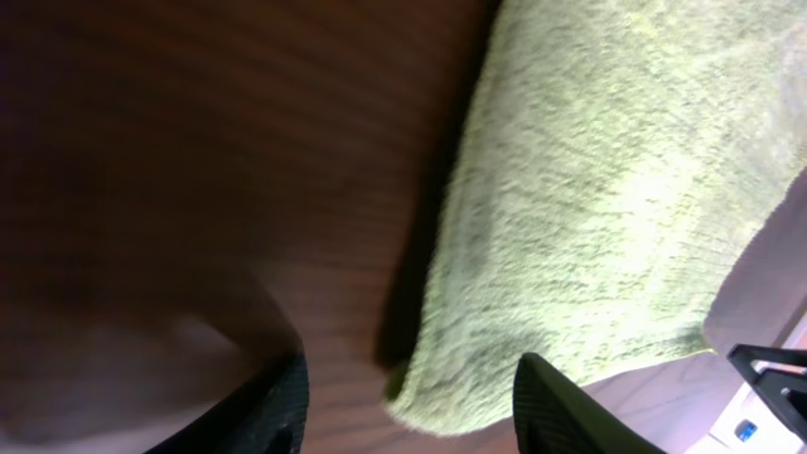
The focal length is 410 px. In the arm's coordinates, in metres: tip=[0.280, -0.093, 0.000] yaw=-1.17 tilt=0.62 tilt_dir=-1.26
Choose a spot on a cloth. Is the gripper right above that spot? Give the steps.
Cloth: pixel (632, 158)
Spot straight below the gripper: (366, 330)
Offset right in the image ≈ 0.106 m
Offset up in the image ≈ 0.028 m
Image right, in the arm's axes = (cos(yaw), sin(yaw)) = (cos(-1.17), sin(-1.17)) = (0.390, -0.921)
Image up, in the arm's axes = (-sin(yaw), cos(yaw)) = (0.921, 0.390)
Move = offset right × image right + offset up × image up = 0.106 × (0.390, -0.921) + 0.028 × (0.921, 0.390) = (0.067, -0.087) m
Goal = tip + move = (0.280, -0.093) + (0.067, -0.087) = (0.347, -0.180) m
Distance to move = √(0.067² + (-0.087)²) = 0.110 m
Lined up (within 0.02 m)? 0.110 ≥ 0.02, so no
